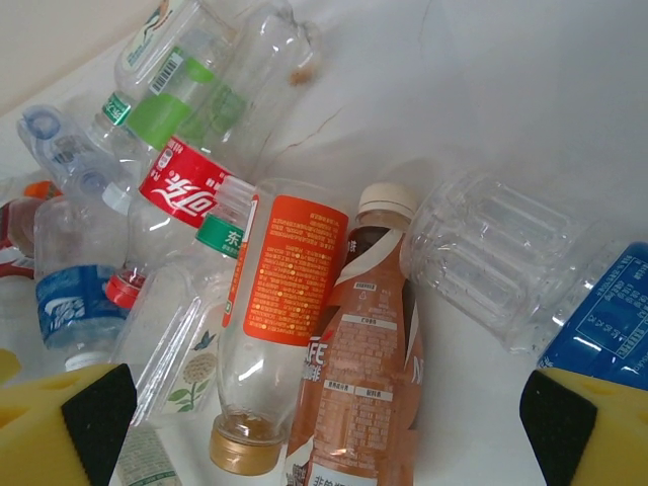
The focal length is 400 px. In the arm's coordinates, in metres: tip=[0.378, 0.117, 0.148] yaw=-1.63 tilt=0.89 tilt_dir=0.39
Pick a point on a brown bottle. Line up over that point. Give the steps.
Brown bottle: pixel (353, 375)
Where the gripper would land: (447, 378)
Error right in the image: about -0.028 m
Error up in the image: about 0.002 m
Image right, in the arm's axes = (cos(yaw), sin(yaw)) = (cos(-1.63), sin(-1.63)) = (-0.059, -0.998)
Image up, in the arm's axes = (-sin(yaw), cos(yaw)) = (0.998, -0.059)
Move = error right * image right + error up * image up = -0.028 * (-0.059, -0.998) + 0.002 * (0.998, -0.059) = (0.004, 0.028) m
Target = tip + move = (0.378, 0.117) + (0.004, 0.028) = (0.382, 0.145) m
Distance to move = sqrt(0.004^2 + 0.028^2) = 0.028 m
Lined up already (within 0.02 m)? 0.028 >= 0.02, so no
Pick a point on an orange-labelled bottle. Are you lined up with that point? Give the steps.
Orange-labelled bottle: pixel (295, 273)
Where the gripper would land: (447, 378)
Error right in the image: about -0.062 m
Error up in the image: about 0.051 m
Image right, in the arm's axes = (cos(yaw), sin(yaw)) = (cos(-1.63), sin(-1.63)) = (-0.059, -0.998)
Image up, in the arm's axes = (-sin(yaw), cos(yaw)) = (0.998, -0.059)
Move = error right * image right + error up * image up = -0.062 * (-0.059, -0.998) + 0.051 * (0.998, -0.059) = (0.055, 0.059) m
Target = tip + move = (0.378, 0.117) + (0.055, 0.059) = (0.433, 0.176) m
Distance to move = sqrt(0.055^2 + 0.059^2) = 0.081 m
Lined up (within 0.02 m)? 0.081 >= 0.02, so no
